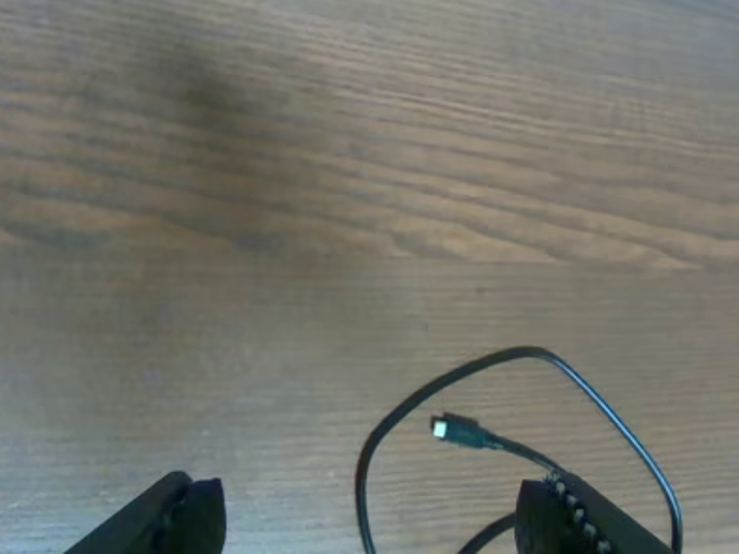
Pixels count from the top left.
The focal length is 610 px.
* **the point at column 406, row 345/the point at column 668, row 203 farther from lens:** The point at column 668, row 203.
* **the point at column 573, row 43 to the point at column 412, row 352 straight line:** 232 mm.
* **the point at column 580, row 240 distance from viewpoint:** 352 mm.
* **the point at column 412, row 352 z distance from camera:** 301 mm.
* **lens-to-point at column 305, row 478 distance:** 269 mm.
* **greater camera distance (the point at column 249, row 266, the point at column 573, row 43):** The point at column 573, row 43.
